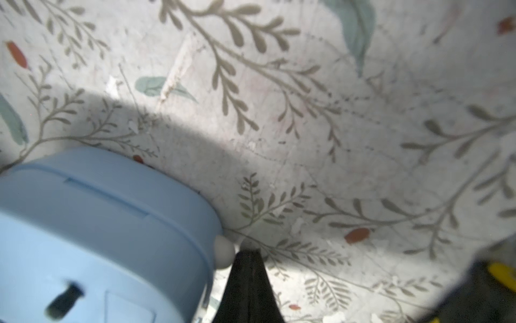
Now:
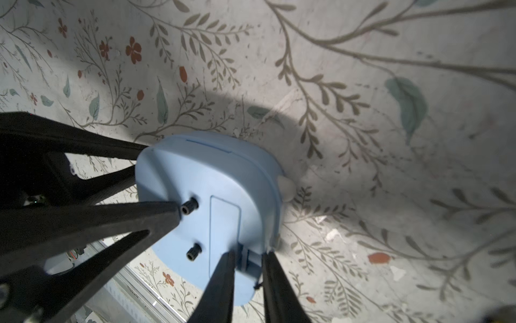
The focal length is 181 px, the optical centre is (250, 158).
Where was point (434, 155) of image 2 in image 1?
[395, 82]
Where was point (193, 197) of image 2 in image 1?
moved
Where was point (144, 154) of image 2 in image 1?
moved
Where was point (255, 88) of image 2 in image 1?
[134, 48]
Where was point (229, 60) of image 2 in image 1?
[77, 10]
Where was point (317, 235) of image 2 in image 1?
[281, 232]
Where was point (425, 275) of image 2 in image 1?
[410, 237]
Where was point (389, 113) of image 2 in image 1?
[327, 35]
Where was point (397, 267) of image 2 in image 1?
[379, 238]
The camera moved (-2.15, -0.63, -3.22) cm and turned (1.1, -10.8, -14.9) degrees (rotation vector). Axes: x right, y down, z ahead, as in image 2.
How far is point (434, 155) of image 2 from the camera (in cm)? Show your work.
In image 1: (395, 82)
Lens distortion: small
Corrected for the turn = (395, 82) rotated by (-1.1, 10.8, 14.9) degrees = (479, 123)
Shift in x = 479 − 434 = 45 px
Pixels from centre = 479 − 250 = 229 px
Depth = (focal length × move right − pixels from centre × move ahead) / shift = (181 × (-2.15) − 229 × (-3.22)) / 45 = (-389.15 − (-737.38)) / 45 = 348.23 / 45 = 7.7 cm
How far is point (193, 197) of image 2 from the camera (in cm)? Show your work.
In image 1: it moved, so can't triangulate
Depth ≈ 9.7 cm
